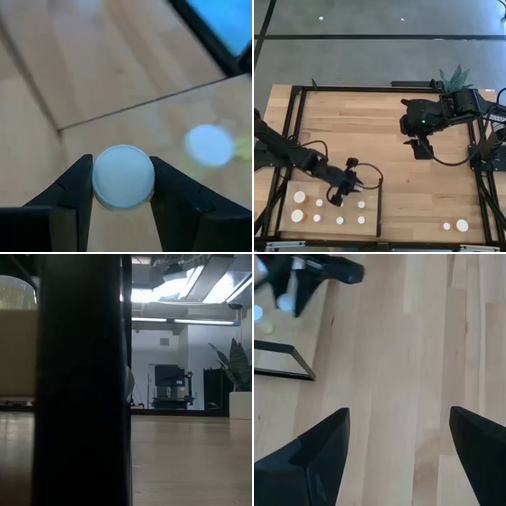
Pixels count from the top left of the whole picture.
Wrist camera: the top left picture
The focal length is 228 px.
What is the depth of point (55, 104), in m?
0.285
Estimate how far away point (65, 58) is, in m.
0.322
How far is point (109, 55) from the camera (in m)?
0.320
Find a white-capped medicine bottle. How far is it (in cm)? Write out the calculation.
Pixel: (123, 177)
Edges: (123, 144), (123, 209)
Span in the image = 209 - 144 = 65 px
Real span ≈ 2.7 cm
Depth = focal length × real span / span in the image = 228 × 2.7 / 65 = 9.5 cm
